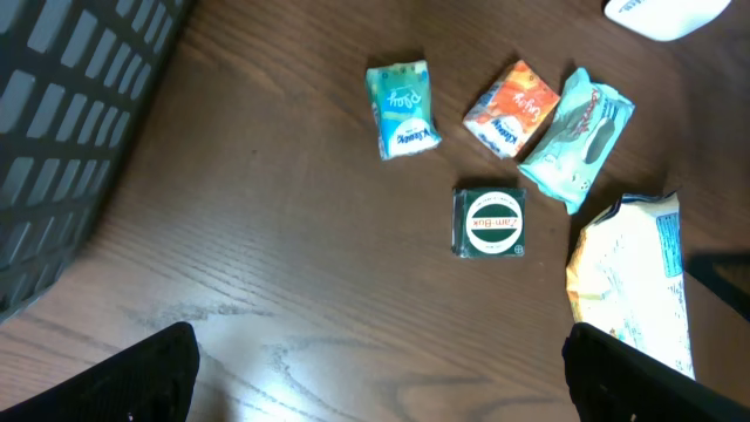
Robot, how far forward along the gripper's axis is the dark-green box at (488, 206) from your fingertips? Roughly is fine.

0.24 metres

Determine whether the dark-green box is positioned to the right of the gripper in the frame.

yes

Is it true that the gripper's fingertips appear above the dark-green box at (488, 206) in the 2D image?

no

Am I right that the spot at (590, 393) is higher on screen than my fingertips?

no

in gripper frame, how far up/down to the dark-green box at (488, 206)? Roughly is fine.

down 0.07 metres

